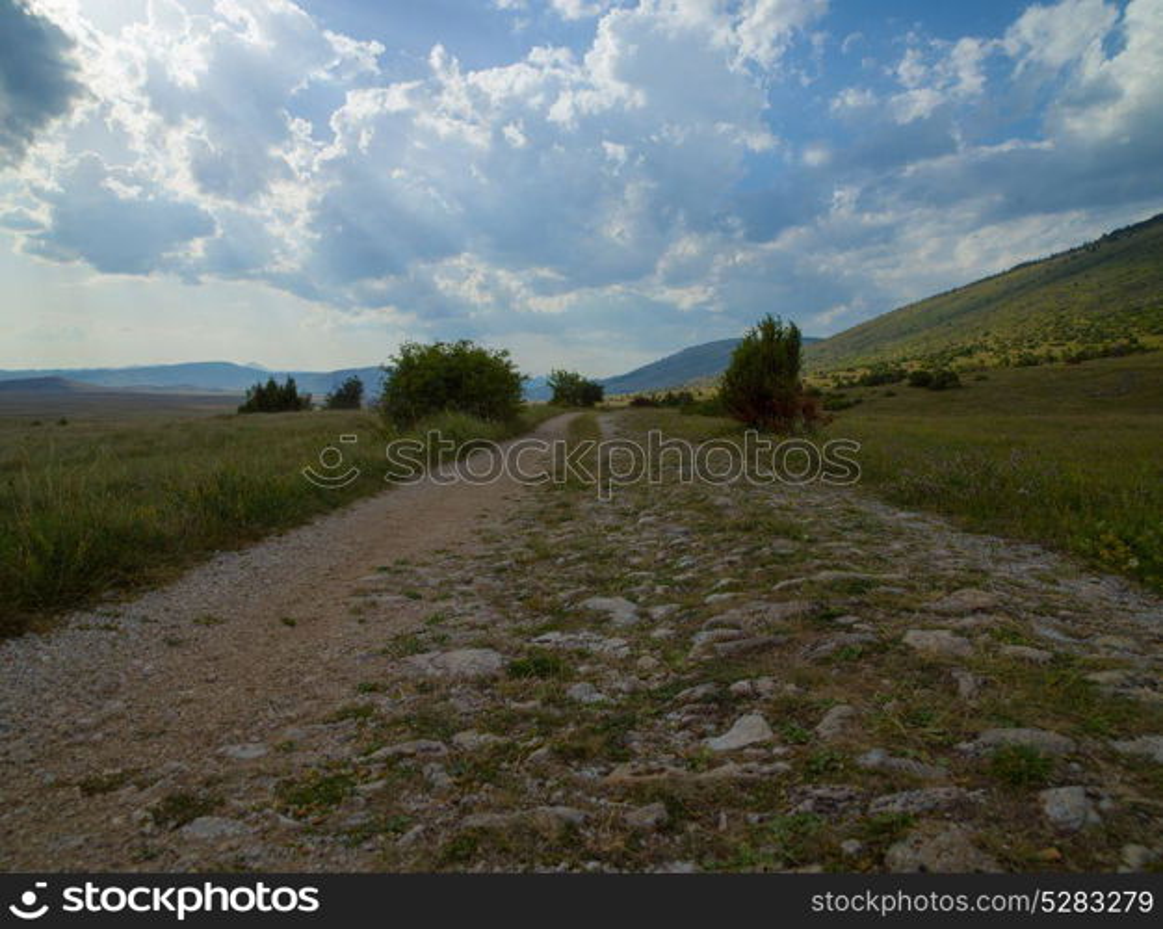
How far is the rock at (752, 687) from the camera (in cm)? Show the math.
Endpoints: (728, 687), (776, 687)
True size ≈ 29.9 cm
Apparent size = 776 - 728 = 48 px
Focal length ≈ 610 px
Depth = focal length * true size / apparent size = 610 * 29.9 / 48 = 380.0 cm
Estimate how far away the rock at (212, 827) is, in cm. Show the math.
Endpoints: (181, 832), (253, 829)
True size ≈ 32.8 cm
Apparent size = sqrt((253 - 181)^2 + (832 - 829)^2) = 72 px
Depth = focal length * true size / apparent size = 610 * 32.8 / 72 = 277.9 cm
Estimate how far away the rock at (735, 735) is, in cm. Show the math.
Endpoints: (706, 745), (770, 725)
True size ≈ 36.2 cm
Apparent size = sqrt((770 - 706)^2 + (745 - 725)^2) = 67 px
Depth = focal length * true size / apparent size = 610 * 36.2 / 67 = 329.6 cm
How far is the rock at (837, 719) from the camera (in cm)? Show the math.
Endpoints: (848, 704), (822, 739)
True size ≈ 22.7 cm
Apparent size = sqrt((848 - 822)^2 + (739 - 704)^2) = 44 px
Depth = focal length * true size / apparent size = 610 * 22.7 / 44 = 314.7 cm
